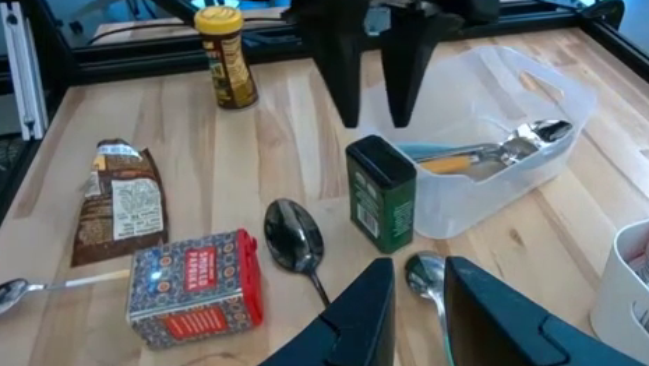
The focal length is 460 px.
**State the lateral offset of the green spice tin @ (383, 194) with respect to the gripper tips. Give it in cm.**
left: 1.2 centimeters

**Report the distance the green spice tin @ (383, 194) lies ahead of the fingertips along the gripper's heading. Give it in cm.**
approx. 21.8 centimeters

